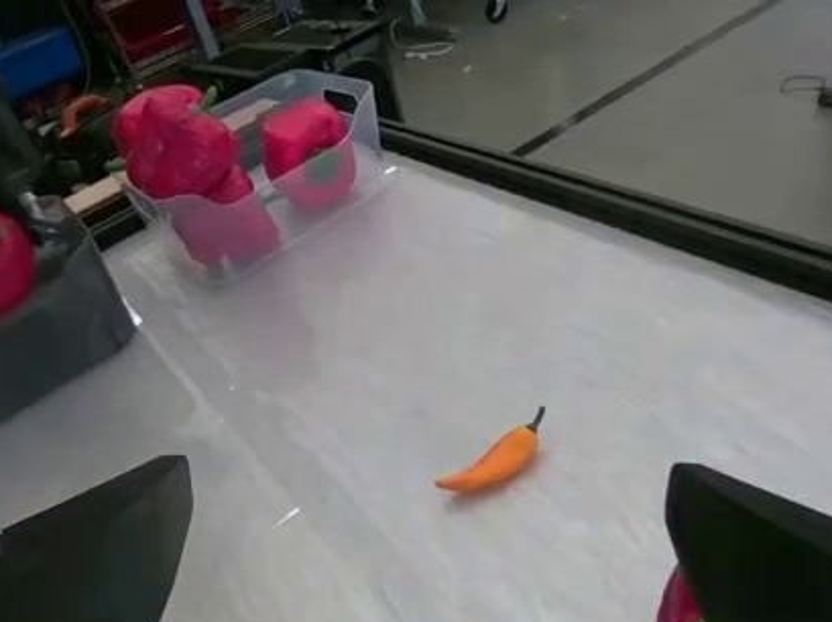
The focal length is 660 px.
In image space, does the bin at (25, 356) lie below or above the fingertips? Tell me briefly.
In the frame, the bin at (25, 356) is above the fingertips.
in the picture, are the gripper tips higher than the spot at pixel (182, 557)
Yes.
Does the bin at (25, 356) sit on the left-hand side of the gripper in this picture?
Yes.
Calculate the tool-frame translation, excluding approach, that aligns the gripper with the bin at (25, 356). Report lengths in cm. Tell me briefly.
Move 23.8 centimeters to the left and 8.8 centimeters down.
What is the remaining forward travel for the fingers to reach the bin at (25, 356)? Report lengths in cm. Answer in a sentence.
The bin at (25, 356) lies ahead of the gripper tips, along the gripper axis, by 30.9 centimeters.
